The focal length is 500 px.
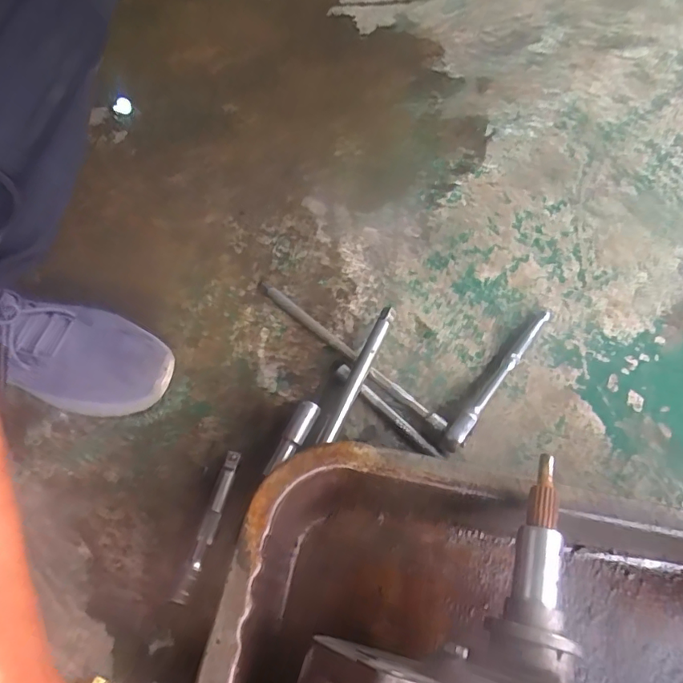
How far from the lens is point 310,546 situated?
1.394 ft

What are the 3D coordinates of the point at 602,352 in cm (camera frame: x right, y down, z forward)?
(27.3, 1.1, 52.4)

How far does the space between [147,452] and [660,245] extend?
61.6 centimetres

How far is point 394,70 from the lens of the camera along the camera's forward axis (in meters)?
0.78

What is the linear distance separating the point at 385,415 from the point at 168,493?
0.695 ft

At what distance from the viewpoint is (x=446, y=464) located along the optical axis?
36.1 cm

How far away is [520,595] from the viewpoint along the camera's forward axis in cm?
29.9

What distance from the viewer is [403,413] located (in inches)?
18.88

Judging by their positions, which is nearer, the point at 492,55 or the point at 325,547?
the point at 325,547

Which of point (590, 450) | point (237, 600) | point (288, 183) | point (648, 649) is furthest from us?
point (288, 183)

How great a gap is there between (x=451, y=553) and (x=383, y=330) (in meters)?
0.21

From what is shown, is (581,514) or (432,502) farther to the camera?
(432,502)

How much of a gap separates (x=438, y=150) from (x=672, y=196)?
302 mm

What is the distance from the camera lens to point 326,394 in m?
0.49

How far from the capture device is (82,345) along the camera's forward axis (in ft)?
1.52

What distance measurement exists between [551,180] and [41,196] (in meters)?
0.58

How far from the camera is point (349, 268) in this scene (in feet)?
1.89

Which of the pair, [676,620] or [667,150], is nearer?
[676,620]

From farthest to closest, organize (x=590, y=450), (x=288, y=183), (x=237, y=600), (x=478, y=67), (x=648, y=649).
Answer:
(x=478, y=67)
(x=288, y=183)
(x=590, y=450)
(x=648, y=649)
(x=237, y=600)

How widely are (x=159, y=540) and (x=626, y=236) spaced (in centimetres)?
60.6

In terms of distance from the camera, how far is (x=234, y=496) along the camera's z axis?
0.45 metres

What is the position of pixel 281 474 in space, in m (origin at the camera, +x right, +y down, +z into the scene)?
(-0.042, 0.094, 0.355)

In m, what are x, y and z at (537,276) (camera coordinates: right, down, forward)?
(0.225, -0.074, 0.574)
